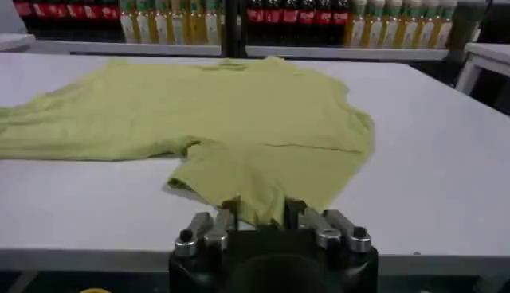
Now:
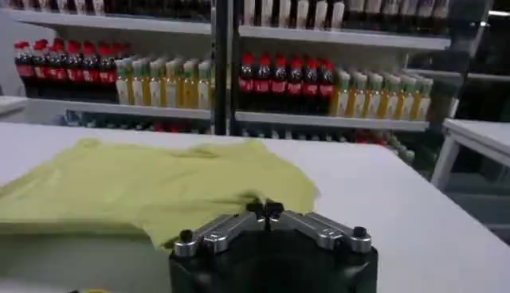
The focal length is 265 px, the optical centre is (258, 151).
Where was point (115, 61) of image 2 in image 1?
out of view
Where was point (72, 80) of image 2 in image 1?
[74, 18]
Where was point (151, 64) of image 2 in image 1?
out of view
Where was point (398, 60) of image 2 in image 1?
out of view
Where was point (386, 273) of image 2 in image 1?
[419, 150]
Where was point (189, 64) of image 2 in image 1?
out of view
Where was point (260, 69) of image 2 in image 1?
out of view
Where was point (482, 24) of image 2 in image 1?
out of view
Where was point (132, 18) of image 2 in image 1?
out of view
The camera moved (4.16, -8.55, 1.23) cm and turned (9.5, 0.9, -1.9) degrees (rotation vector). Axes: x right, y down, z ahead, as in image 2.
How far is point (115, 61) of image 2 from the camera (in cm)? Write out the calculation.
Same point in image 1: out of view, so can't triangulate
Depth by eye ≈ 114.1 cm
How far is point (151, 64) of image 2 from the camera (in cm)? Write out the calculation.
Same point in image 1: out of view, so can't triangulate
Depth by eye ≈ 114.2 cm
